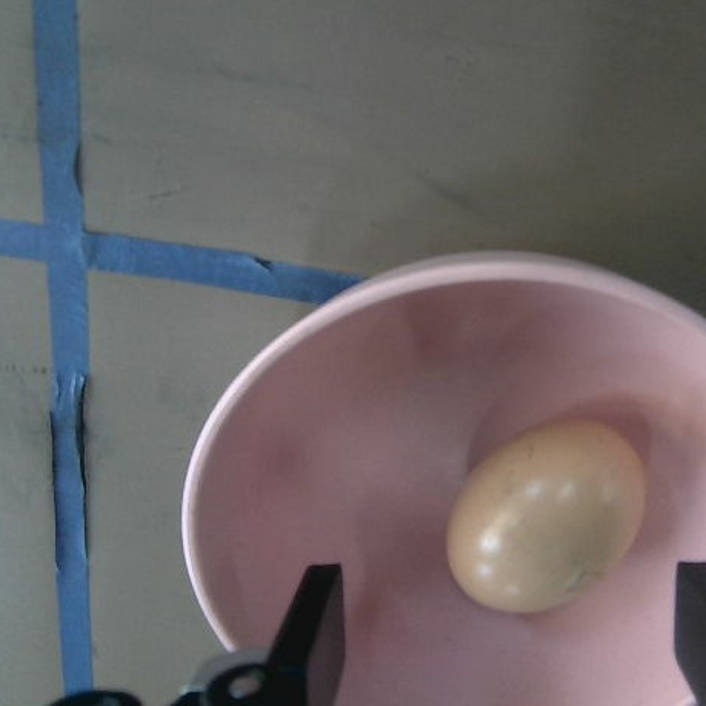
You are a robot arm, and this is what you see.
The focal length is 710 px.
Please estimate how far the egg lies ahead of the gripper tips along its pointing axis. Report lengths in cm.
About 1.2 centimetres along the axis.
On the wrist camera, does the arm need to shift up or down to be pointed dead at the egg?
It has to go up to point at the egg.
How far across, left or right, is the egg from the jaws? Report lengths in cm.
1.1 centimetres right, approximately.
